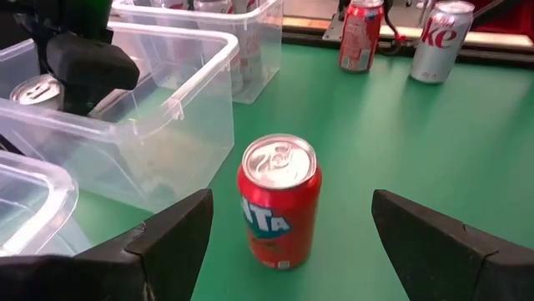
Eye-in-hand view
Q: Suppose the camera faces due south. Is the silver can @ (39,92) on the east or west side of the red can @ (279,174)?
A: East.
Q: Which wording, farther from or closer to, turns 'the red can @ (279,174) is ___ the lens than the silver can @ (39,92)' into a correct statement?
A: Closer to.
Q: If a portrait-mode effect kept the foreground crisp and blurred the background, which of the silver can @ (39,92) or the red can @ (279,174) would end up sharper?
A: The red can.
Q: Would a leftward swipe starting at the red can @ (279,174), as seen by the camera, head toward the silver can @ (39,92)?
A: Yes.
